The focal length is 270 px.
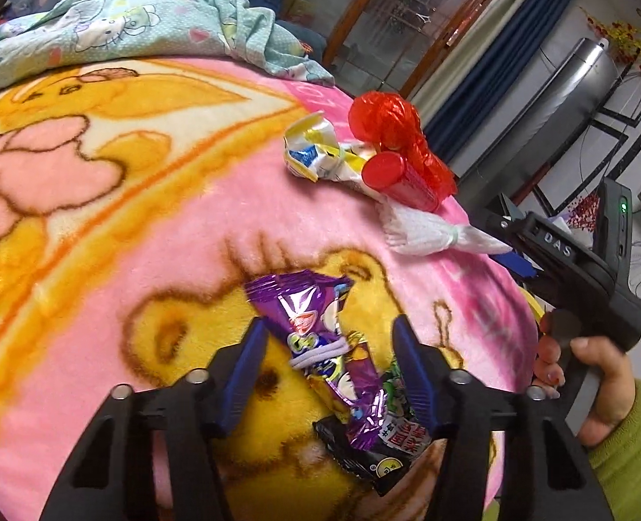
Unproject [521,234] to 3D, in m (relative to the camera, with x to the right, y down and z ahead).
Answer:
(0.140, -0.018, 0.152)

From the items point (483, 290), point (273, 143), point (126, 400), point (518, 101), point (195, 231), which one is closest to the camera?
point (126, 400)

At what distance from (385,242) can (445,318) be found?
2.94 inches

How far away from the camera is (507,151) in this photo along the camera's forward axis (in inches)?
55.20

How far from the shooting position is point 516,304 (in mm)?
261

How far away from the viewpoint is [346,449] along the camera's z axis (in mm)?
93

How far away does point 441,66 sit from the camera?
1.43 metres

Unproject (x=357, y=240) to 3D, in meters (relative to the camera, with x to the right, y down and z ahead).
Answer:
(0.026, -0.014, 0.190)

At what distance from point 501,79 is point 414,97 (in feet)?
2.35

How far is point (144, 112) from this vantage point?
171mm

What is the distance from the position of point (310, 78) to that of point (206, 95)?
21.8 cm

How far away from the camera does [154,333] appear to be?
0.320 feet

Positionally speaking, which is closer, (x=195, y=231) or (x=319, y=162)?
(x=195, y=231)

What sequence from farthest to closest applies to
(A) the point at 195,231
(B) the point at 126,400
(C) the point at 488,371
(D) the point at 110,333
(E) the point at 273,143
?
1. (E) the point at 273,143
2. (C) the point at 488,371
3. (A) the point at 195,231
4. (D) the point at 110,333
5. (B) the point at 126,400

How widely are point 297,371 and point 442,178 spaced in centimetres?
22.0

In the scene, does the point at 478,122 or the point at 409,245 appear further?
the point at 478,122

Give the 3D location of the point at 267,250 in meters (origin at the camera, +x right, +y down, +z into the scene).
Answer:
(-0.030, -0.006, 0.151)

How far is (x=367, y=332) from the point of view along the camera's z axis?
0.487ft

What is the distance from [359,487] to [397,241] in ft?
0.54

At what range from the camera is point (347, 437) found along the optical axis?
9.5cm

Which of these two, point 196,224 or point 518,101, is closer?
point 196,224

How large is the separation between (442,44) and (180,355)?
8.136 ft

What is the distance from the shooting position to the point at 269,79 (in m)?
0.32
